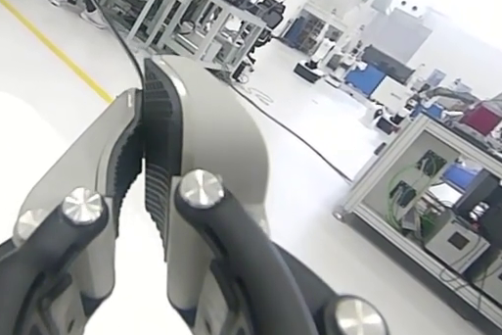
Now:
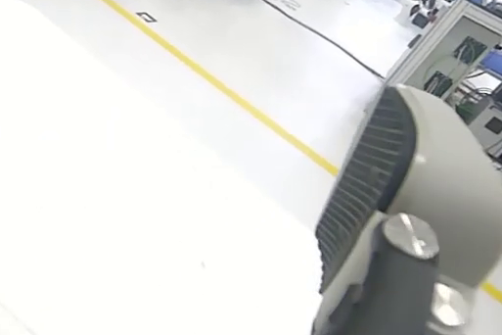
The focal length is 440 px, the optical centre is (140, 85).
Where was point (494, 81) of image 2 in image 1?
[454, 194]
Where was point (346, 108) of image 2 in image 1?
[316, 209]
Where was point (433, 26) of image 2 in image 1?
[397, 136]
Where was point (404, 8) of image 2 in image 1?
[368, 110]
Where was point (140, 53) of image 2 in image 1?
hidden
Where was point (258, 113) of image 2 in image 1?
hidden
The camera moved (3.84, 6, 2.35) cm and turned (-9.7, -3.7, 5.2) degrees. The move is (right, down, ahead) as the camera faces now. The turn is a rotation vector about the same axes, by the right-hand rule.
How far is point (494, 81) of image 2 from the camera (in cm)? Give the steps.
Match in image 1: (454, 194)
Lens distortion: small
With the camera's turn undone = (454, 194) rotated by (9.7, 3.7, -5.2) degrees = (497, 90)
Parallax in y = 90 - 81 = 9 px, too small to triangulate
Estimated depth ≈ 297.1 cm
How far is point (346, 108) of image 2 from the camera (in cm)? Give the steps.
Match in image 1: (316, 209)
Lens distortion: small
With the camera's turn undone = (316, 209) rotated by (9.7, 3.7, -5.2) degrees = (351, 117)
Parallax in y = 117 - 108 = 9 px, too small to triangulate
Estimated depth ≈ 305.3 cm
